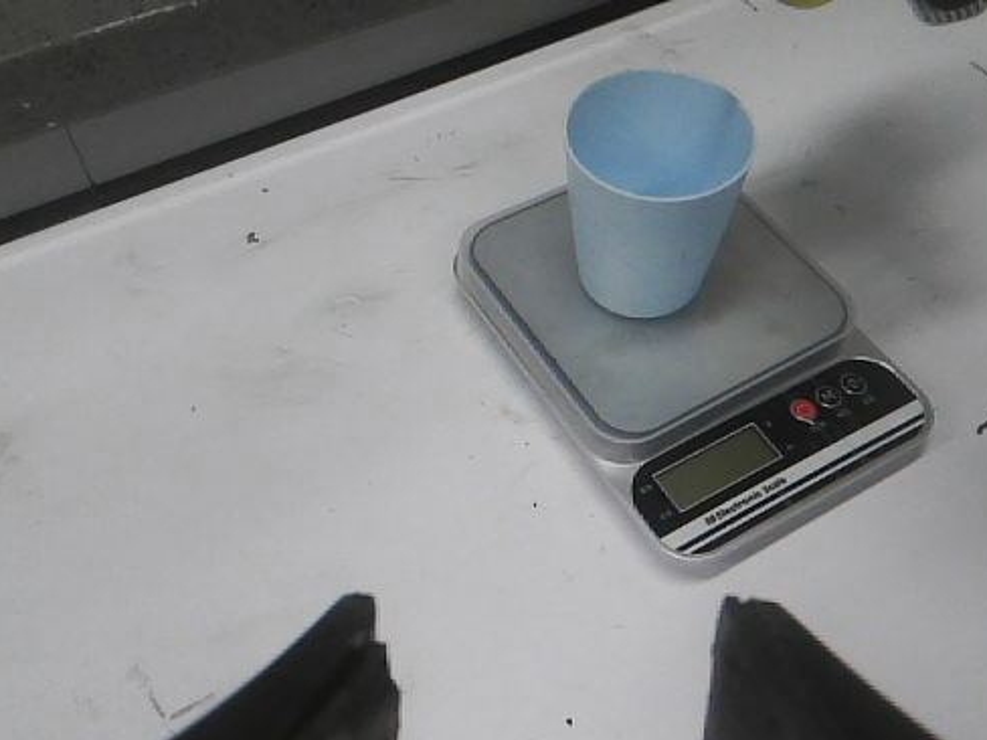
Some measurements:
Operator: Please estimate the real-world length of the cup at pixel x=658, y=140, taking its longest visible dimension. Reply in plain English.
Robot: It measures roughly 10.0 centimeters.
Operator: What would you say the width of the cup at pixel x=658, y=140 is? Reply in plain English.
Robot: 6.6 centimeters, roughly.
